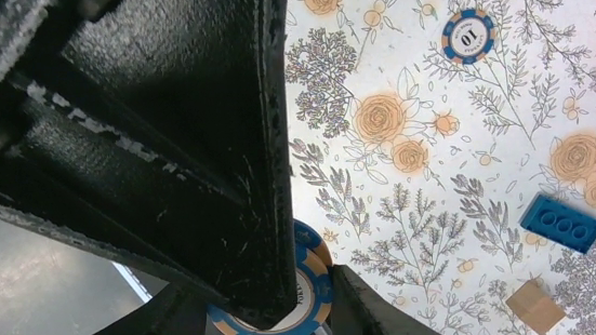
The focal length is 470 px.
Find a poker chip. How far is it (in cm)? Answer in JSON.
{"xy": [467, 36], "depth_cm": 35.7}
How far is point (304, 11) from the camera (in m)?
0.36
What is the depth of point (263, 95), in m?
0.09
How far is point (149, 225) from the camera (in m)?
0.10
